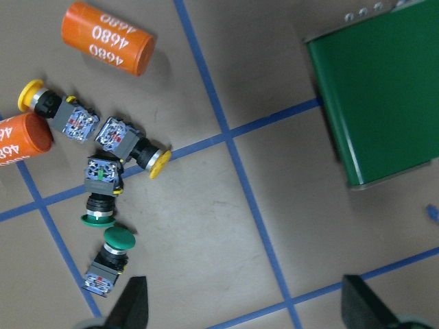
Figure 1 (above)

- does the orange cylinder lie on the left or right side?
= left
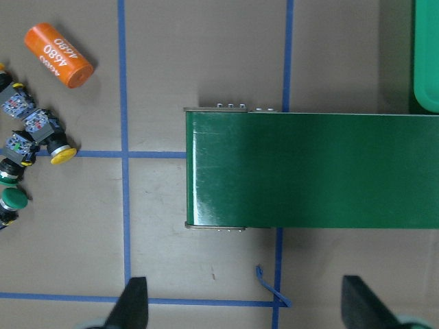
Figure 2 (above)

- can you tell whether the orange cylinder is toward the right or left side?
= left
